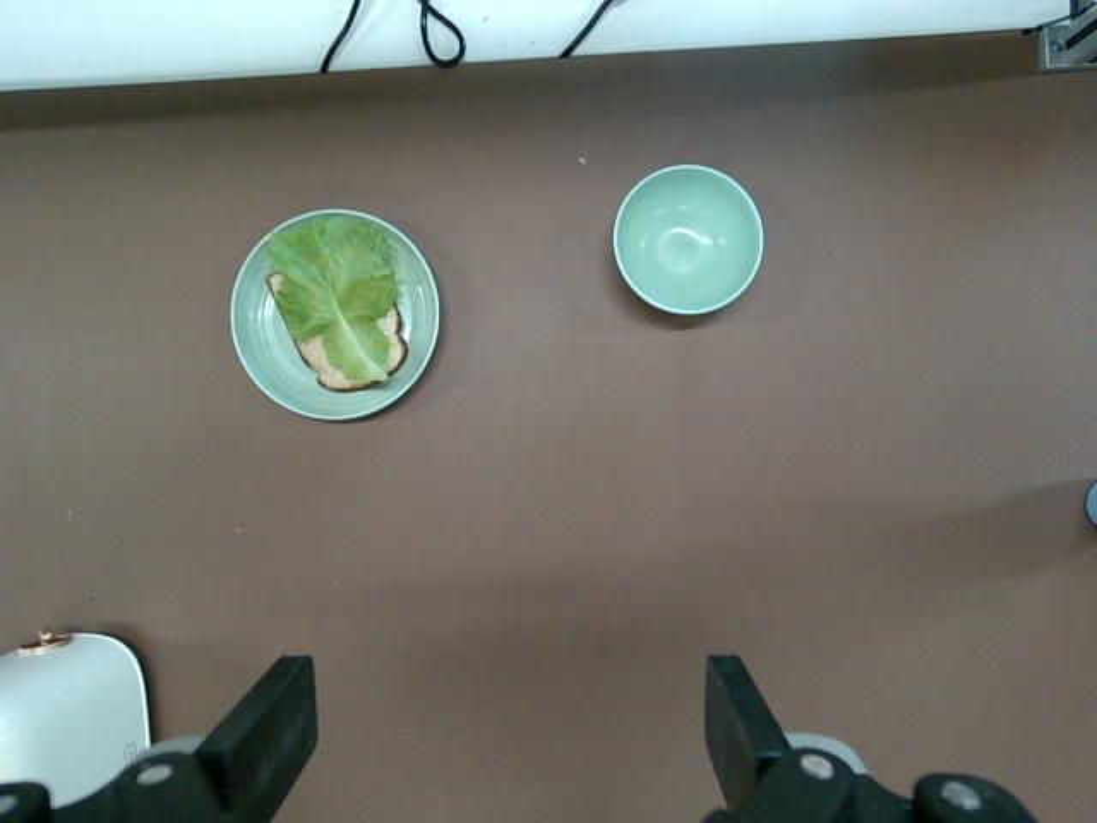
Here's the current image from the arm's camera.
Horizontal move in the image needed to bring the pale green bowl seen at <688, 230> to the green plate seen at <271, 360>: left.
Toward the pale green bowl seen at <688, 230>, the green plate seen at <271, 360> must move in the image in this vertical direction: up.
